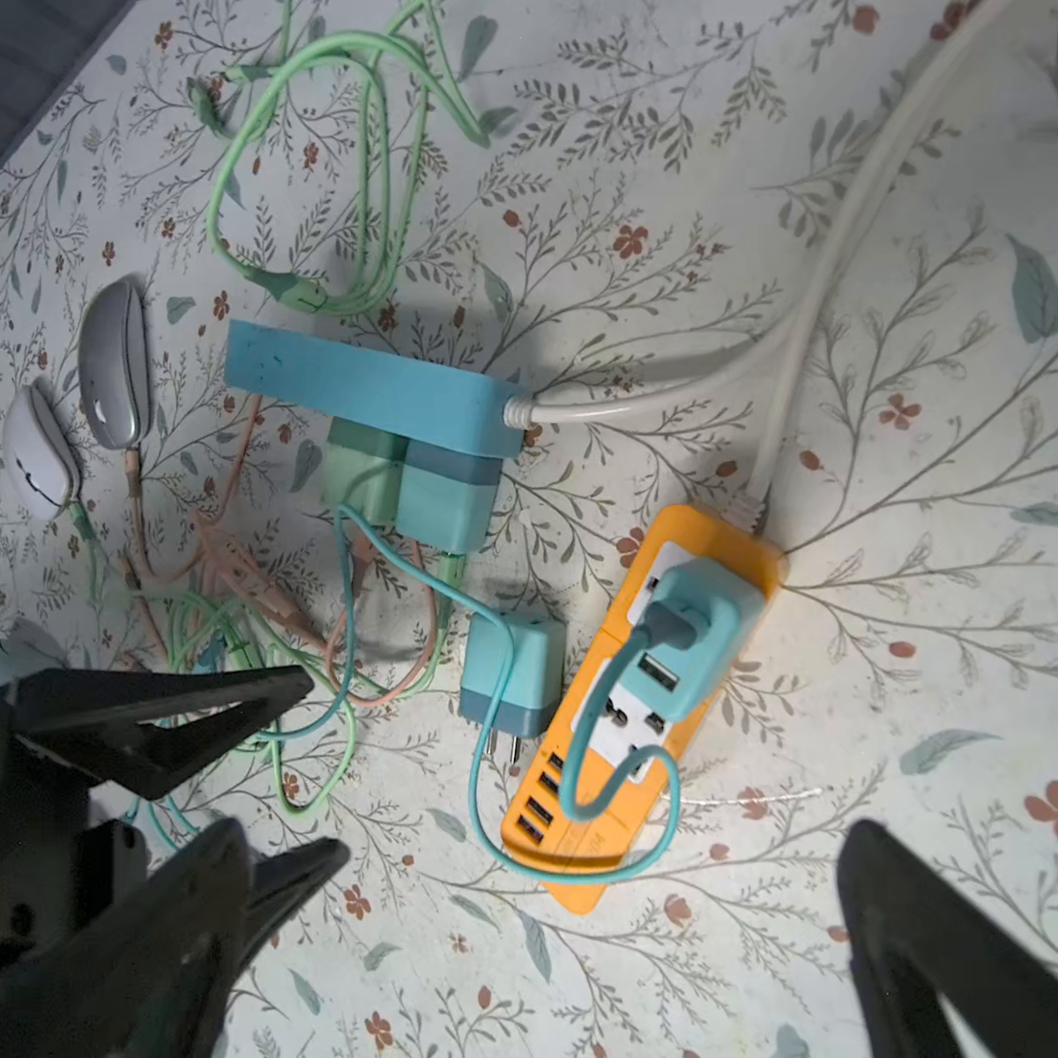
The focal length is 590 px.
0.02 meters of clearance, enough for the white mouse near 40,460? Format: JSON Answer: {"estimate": false}
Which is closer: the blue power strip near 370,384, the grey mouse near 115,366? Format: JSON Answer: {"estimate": "blue power strip"}
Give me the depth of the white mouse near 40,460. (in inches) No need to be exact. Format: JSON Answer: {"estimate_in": 18}
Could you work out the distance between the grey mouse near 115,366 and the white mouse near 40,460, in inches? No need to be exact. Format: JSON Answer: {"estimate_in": 5}
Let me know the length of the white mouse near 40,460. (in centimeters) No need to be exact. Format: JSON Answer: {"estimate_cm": 10}
